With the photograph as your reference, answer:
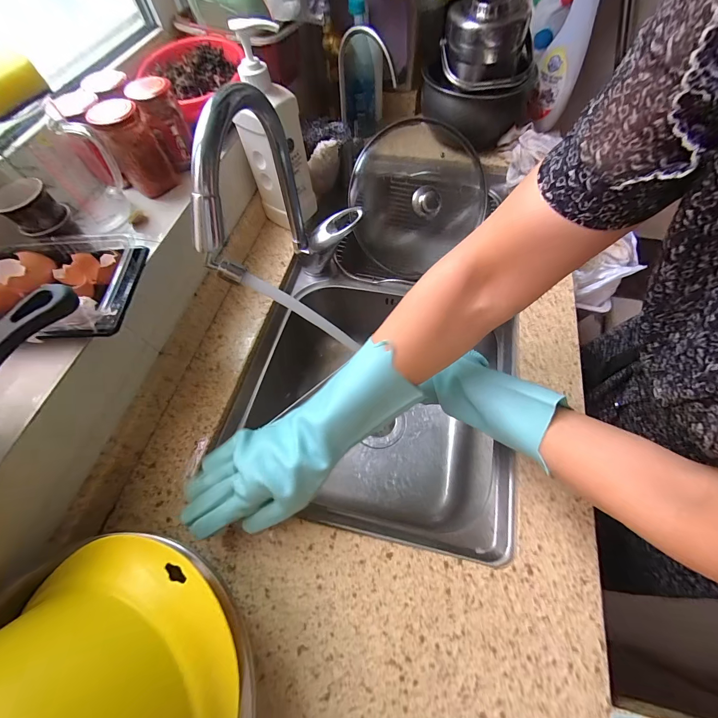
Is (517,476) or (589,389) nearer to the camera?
(517,476)

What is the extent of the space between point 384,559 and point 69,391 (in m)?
0.428

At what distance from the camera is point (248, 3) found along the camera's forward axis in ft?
1.683

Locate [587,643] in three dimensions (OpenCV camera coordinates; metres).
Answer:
(0.235, 0.292, 0.335)

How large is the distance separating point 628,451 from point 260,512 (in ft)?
1.138

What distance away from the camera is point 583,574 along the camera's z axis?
361 millimetres

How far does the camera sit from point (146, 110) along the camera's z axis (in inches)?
17.09

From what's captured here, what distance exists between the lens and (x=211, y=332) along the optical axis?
0.545m

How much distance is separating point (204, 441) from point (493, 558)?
400 millimetres

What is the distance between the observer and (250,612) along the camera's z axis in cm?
36.7

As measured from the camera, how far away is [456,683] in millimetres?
328

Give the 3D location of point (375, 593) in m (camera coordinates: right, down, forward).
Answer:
(0.019, 0.261, 0.367)

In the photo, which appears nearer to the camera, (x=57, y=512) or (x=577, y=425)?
(x=577, y=425)

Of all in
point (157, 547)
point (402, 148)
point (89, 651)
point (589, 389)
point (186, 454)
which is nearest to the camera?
point (89, 651)

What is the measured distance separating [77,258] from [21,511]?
285 mm

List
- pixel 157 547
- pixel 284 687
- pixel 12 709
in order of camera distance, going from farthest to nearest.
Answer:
1. pixel 284 687
2. pixel 157 547
3. pixel 12 709

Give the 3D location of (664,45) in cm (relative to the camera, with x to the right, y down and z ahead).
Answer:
(14.8, -15.2, 15.3)

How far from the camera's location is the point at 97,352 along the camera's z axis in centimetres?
41.7

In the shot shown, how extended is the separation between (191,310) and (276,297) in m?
0.202

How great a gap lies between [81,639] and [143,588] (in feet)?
0.141

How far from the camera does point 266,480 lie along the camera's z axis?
0.329 meters

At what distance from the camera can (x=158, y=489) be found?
0.435m

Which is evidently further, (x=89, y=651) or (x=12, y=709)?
(x=89, y=651)
